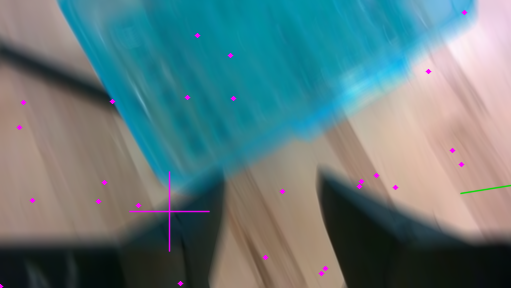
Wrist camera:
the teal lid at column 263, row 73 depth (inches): 6
